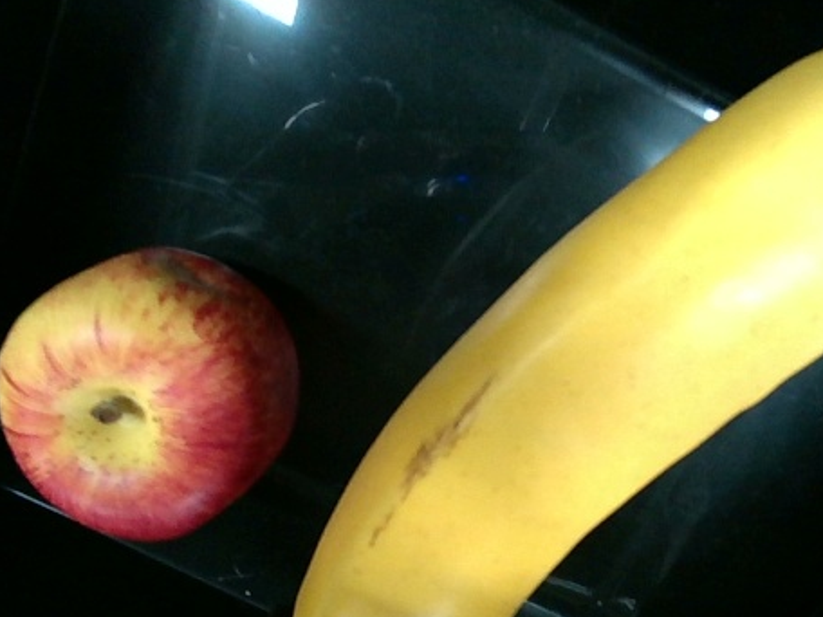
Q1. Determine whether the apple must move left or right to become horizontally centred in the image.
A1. Right

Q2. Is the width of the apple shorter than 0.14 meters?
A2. Yes

